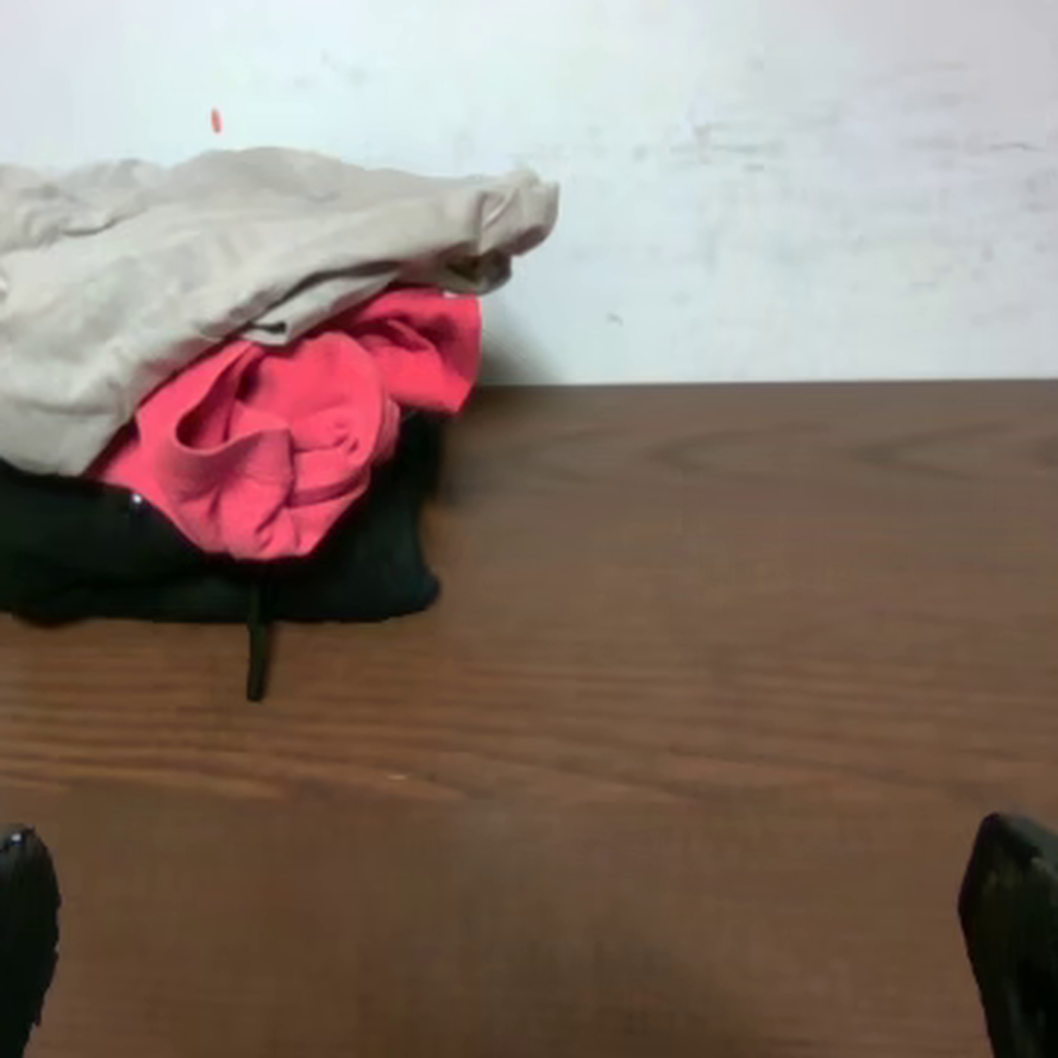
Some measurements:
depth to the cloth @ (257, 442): 346 mm
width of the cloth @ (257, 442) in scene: 68 mm
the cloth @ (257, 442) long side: 135 mm
